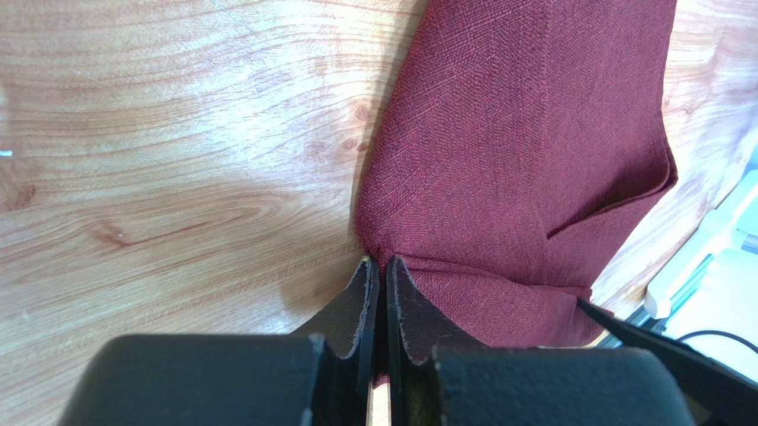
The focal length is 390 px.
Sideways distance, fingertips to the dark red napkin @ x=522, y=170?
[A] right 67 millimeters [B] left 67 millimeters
[A]
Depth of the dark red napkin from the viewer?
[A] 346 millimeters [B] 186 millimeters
[B]
